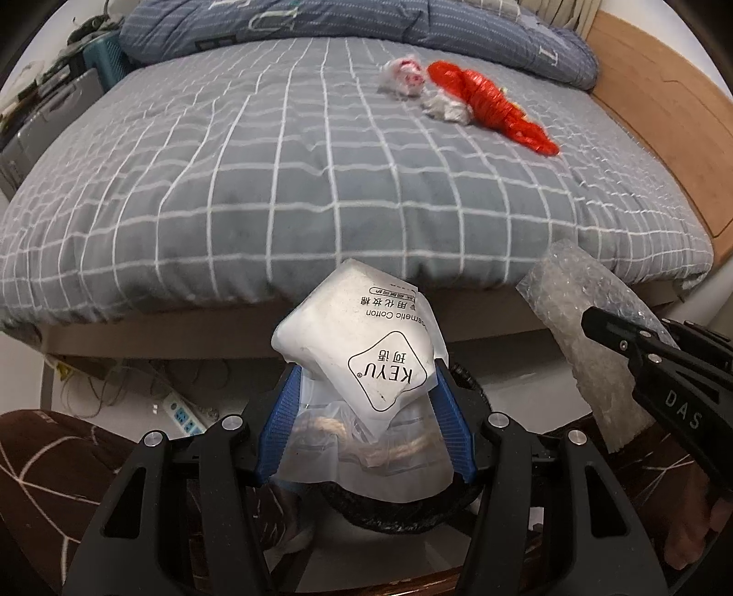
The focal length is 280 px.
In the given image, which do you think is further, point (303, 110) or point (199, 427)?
point (199, 427)

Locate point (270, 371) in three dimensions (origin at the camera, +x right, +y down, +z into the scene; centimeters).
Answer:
(-22.1, 16.6, 62.9)

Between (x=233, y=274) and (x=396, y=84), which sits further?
(x=396, y=84)

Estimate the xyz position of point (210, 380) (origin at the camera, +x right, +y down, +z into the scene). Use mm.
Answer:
(-377, 196, 600)

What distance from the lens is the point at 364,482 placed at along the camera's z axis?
3.73 inches

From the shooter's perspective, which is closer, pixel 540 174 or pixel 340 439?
pixel 340 439

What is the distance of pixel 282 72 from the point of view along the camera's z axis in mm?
325

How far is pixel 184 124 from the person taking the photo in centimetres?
23.1

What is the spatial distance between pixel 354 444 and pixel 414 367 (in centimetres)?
3.6

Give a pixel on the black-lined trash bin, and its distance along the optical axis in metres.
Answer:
[402, 513], 0.310 metres

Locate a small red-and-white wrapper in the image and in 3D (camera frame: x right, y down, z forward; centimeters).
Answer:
(405, 75), at (5.3, -28.6, 27.2)

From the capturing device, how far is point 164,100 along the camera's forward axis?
0.944ft

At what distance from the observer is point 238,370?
0.621m

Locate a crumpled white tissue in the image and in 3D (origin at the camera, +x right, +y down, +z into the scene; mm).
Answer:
[446,107], at (93, -216, 252)

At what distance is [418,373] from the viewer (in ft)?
0.324

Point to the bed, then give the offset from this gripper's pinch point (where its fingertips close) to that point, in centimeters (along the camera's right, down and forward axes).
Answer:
(275,183), offset (-6.4, -12.0, 5.5)

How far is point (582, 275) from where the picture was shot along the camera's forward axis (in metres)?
0.138

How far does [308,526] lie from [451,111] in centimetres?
69.1

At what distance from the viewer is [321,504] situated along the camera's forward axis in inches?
19.71

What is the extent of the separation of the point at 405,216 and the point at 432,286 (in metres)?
0.061

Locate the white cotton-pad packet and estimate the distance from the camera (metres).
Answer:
(362,353), 0.103 metres

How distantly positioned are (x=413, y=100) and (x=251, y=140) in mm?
224
